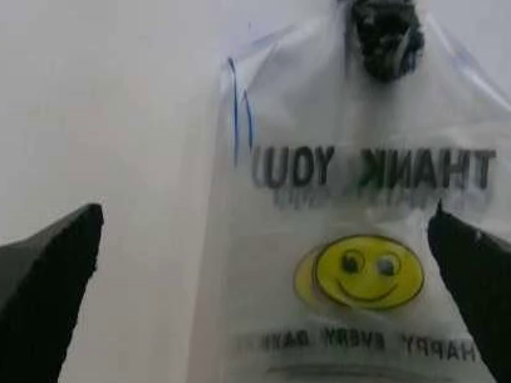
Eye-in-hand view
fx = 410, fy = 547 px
> How much does the yellow smiley at (367, 273) measure along its longest side in inches?
5.2 inches
> What distance separates the yellow smiley at (367, 273) from the camera in inches?
16.8 inches
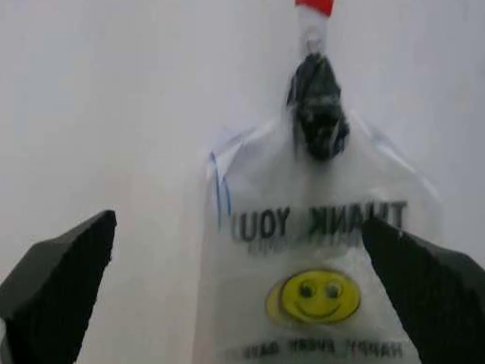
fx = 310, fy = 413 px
> What distance separates the bag at (302, 343) from the camera in inches?
17.7 inches
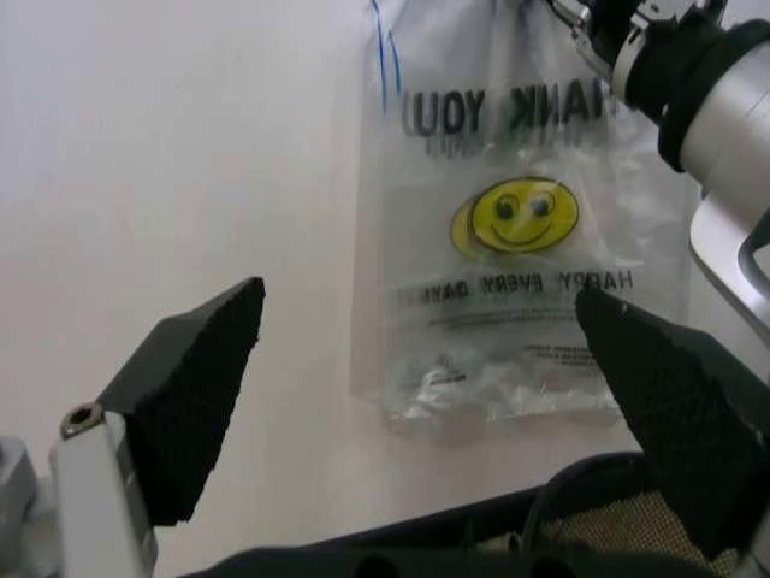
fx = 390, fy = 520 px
> What distance separates the bag at (517, 187) from the camera in inches?
16.0 inches
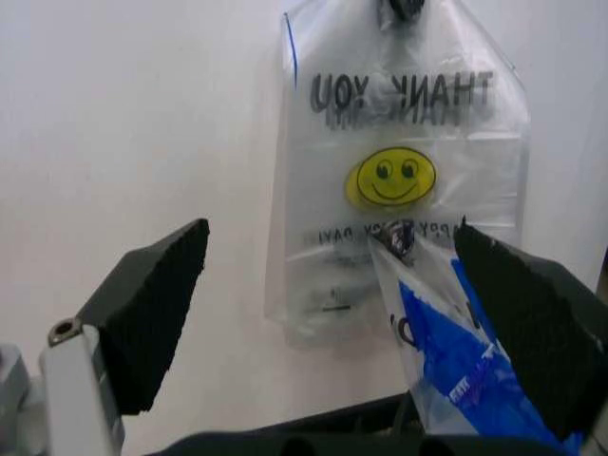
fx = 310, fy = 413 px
> What distance separates the bag at (406, 119) from the camera in inches?
16.0 inches
